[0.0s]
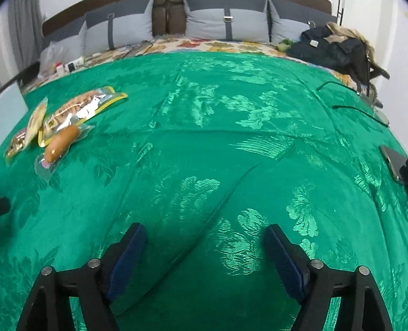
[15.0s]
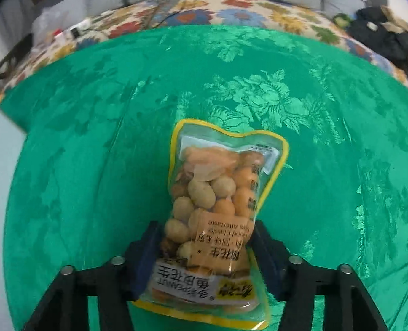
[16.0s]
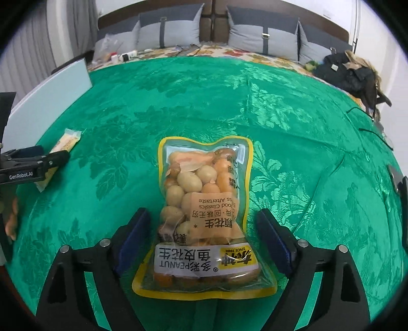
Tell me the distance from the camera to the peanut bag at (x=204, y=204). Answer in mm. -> 93 millimeters.
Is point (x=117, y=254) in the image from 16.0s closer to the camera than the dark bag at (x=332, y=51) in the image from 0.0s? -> Yes.
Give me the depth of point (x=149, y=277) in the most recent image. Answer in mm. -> 72 millimeters.
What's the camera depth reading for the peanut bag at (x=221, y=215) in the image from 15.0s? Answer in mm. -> 99 millimeters.
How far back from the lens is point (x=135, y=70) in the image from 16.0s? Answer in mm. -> 365 millimeters.
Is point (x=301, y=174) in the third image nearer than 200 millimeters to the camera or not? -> Yes.
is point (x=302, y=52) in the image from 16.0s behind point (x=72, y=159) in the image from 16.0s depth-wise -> Yes.
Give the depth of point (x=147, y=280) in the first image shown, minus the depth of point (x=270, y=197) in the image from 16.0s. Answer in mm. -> -33 millimeters.
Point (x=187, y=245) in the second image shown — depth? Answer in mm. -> 94 millimeters.
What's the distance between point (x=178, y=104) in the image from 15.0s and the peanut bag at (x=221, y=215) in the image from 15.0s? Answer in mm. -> 119 millimeters.
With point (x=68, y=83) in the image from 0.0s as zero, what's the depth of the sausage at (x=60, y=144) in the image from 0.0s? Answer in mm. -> -204 millimeters.
